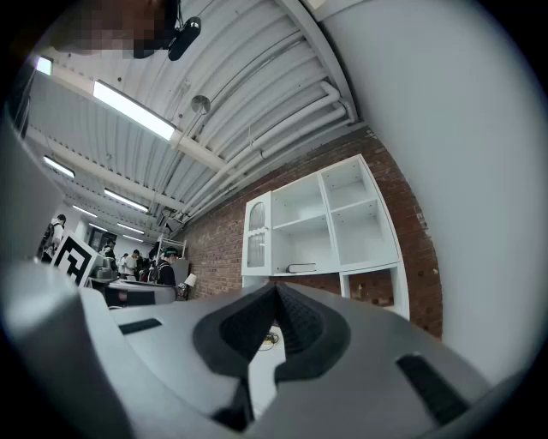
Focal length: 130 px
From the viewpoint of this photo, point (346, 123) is 1.010m away.
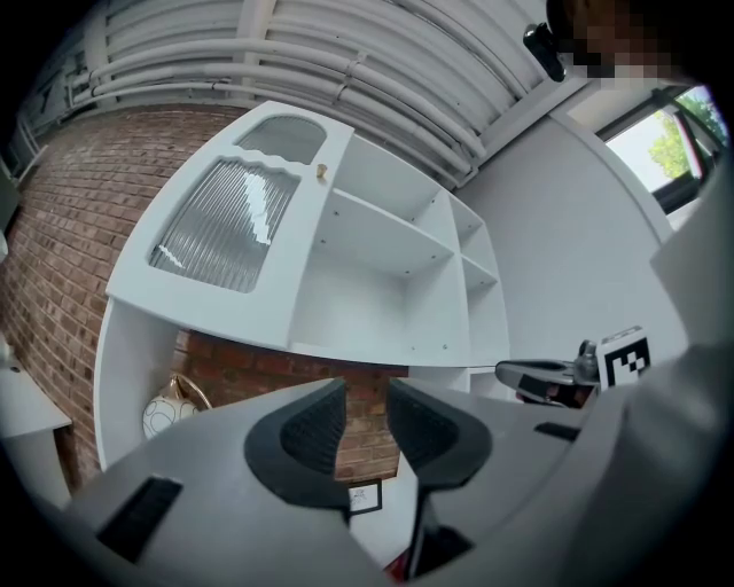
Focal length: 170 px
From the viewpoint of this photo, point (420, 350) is 0.516m away.
